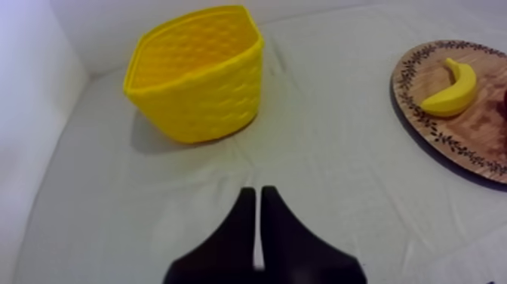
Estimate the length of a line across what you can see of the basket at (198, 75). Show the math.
Actual span ≈ 17.7 cm
Edge pixels: (126, 95), (262, 61)
Span in the image = √((262 - 126)² + (95 - 61)²) = 140 px
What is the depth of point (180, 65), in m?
0.52
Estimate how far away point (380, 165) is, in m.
0.33
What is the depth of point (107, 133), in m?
0.50
